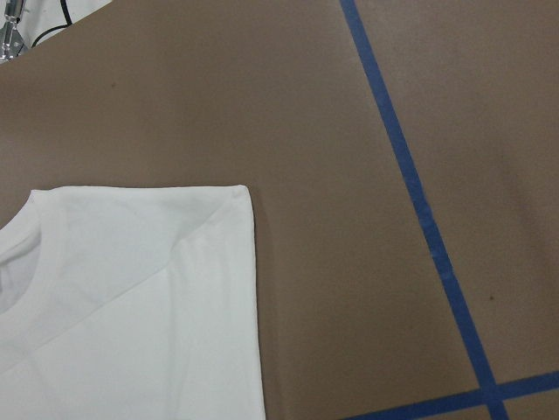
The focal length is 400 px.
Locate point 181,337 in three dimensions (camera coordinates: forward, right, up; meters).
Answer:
(0.317, -0.078, -0.101)

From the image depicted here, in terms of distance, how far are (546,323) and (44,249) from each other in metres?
0.402

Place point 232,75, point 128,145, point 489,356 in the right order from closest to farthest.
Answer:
1. point 489,356
2. point 232,75
3. point 128,145

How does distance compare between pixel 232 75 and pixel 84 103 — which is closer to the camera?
pixel 232 75

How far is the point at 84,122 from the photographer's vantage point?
0.374 m

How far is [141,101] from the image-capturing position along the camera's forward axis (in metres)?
0.358

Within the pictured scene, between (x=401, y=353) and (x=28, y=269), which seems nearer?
(x=401, y=353)

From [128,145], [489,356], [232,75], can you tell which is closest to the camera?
[489,356]

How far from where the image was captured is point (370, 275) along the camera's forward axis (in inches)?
11.30

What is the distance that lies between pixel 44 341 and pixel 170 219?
15.9 centimetres

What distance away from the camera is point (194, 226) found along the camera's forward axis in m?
0.328

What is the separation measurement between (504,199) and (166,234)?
253 mm

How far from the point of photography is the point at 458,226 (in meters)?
0.273

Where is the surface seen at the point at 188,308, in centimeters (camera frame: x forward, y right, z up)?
(31.8, -7.3, -7.8)

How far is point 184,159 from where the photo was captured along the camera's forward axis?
0.340 metres

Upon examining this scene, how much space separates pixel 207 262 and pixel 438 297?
173mm

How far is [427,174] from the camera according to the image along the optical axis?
0.282 m

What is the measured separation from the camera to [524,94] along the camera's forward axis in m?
0.268

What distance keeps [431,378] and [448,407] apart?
0.020 metres

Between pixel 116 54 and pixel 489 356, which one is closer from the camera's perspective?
pixel 489 356

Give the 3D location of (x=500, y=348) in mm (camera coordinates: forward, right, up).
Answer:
(259, 141, -90)

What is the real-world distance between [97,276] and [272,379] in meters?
0.172

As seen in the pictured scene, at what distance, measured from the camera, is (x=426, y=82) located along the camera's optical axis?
288 millimetres
